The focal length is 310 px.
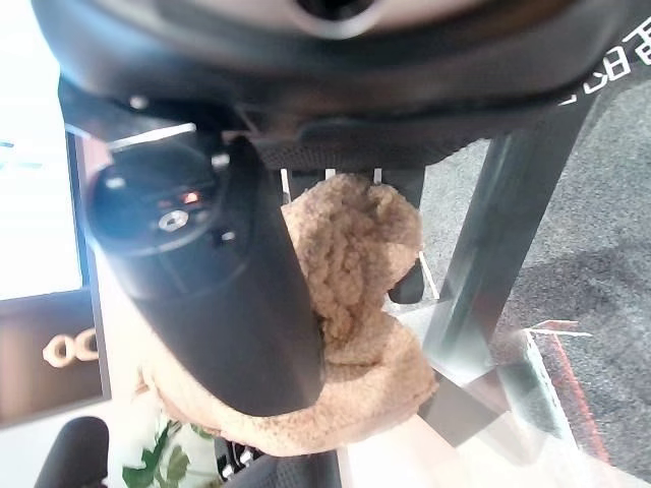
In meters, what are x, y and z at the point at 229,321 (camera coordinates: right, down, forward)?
(-0.020, 0.015, 0.064)

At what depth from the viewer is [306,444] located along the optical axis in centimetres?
12.0

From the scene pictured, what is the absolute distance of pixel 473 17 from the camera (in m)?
0.04

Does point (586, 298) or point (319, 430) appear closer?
point (319, 430)

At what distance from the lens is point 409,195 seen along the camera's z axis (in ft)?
0.35

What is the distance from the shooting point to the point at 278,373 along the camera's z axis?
0.267 feet

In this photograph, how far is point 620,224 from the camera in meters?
0.24

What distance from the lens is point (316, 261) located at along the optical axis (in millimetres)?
91

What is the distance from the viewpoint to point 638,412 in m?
0.25

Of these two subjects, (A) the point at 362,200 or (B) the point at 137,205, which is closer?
(B) the point at 137,205

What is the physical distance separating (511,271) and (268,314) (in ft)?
0.99

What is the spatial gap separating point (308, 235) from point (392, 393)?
0.221 feet

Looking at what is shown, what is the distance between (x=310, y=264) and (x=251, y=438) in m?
0.08

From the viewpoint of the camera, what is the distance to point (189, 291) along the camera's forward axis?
0.187ft

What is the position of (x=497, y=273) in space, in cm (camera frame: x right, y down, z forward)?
(17.1, 2.1, 30.3)

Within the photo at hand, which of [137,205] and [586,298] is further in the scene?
[586,298]

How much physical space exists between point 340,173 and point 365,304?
44mm

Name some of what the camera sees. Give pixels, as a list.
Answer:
- cloth (356,265)
